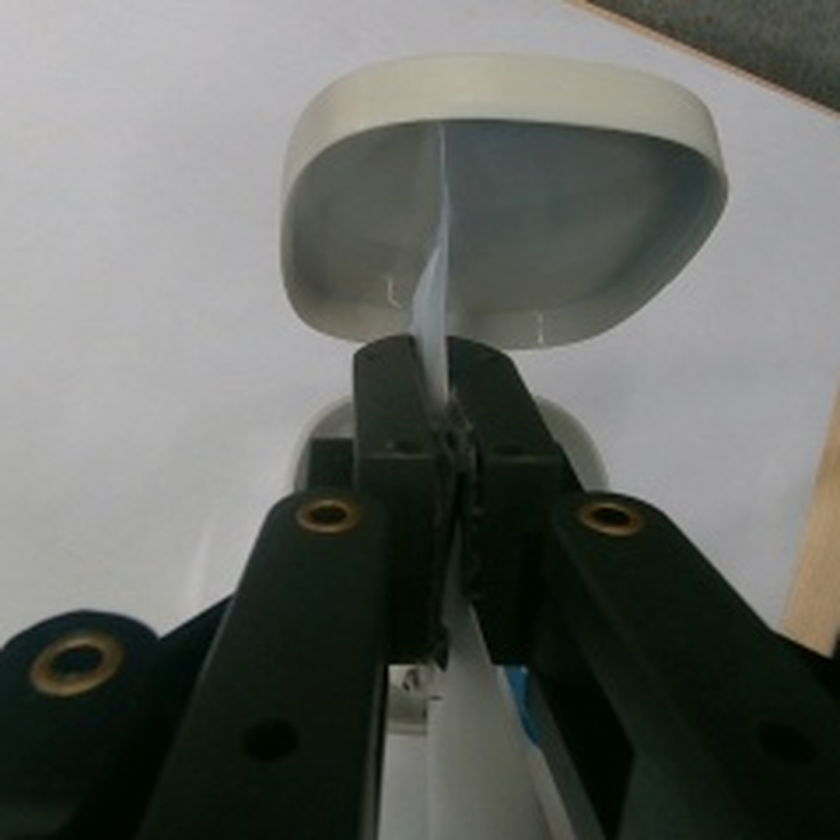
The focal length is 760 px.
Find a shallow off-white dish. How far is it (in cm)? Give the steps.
Location: (505, 194)
Edge pixels: (285, 191), (722, 211)
Size in pixels = √((722 - 285)² + (211 - 191)²) = 437 px
Real size ≈ 7.1 cm
Distance = focal length × real size / size in pixels = 760 × 7.1 / 437 = 12.3 cm
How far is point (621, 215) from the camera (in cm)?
13.7
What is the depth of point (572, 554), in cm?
7.3
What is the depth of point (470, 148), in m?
0.121
